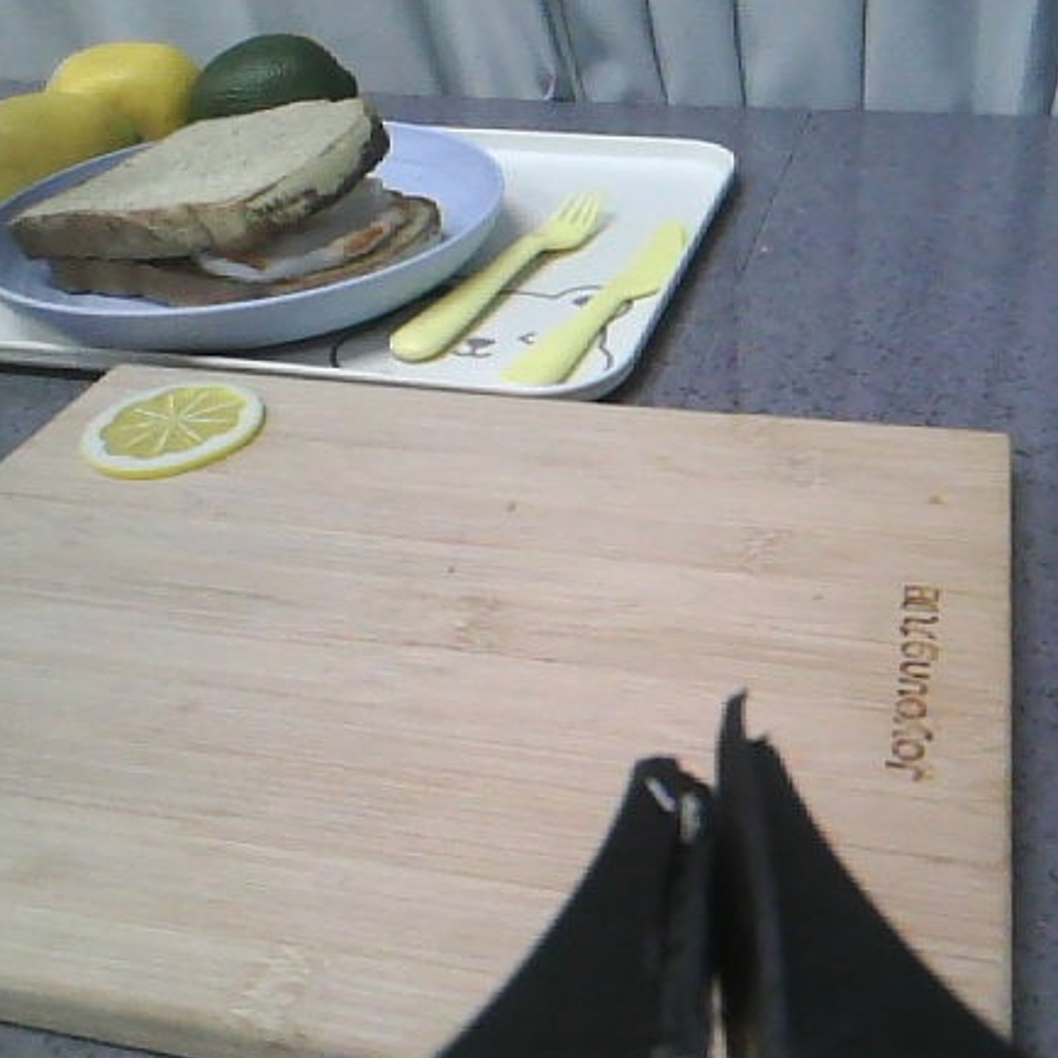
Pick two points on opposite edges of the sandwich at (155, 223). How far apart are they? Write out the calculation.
Physical span ≈ 14.7 cm
Edges: (22, 250), (378, 180)
Span in the image = √((378 − 22)² + (250 − 180)²) = 363 px
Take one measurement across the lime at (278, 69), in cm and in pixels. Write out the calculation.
Physical span ≈ 7.4 cm
Edges: (196, 82), (338, 61)
Span in the image = √((338 − 196)² + (82 − 61)²) = 144 px
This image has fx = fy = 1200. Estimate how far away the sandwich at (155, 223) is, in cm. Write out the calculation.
Distance = focal length × physical span / span in the image = 1200 × 14.7 / 363 = 48.6 cm
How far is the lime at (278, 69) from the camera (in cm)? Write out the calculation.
Distance = focal length × physical span / span in the image = 1200 × 7.4 / 144 = 61.7 cm
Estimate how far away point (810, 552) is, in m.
0.349
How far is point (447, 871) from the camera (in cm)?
26.5
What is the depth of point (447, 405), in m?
0.424
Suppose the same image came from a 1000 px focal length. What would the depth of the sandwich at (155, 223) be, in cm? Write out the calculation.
Distance = focal length × physical span / span in the image = 1000 × 14.7 / 363 = 40.5 cm
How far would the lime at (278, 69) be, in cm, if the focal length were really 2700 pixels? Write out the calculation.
Distance = focal length × physical span / span in the image = 2700 × 7.4 / 144 = 138.8 cm
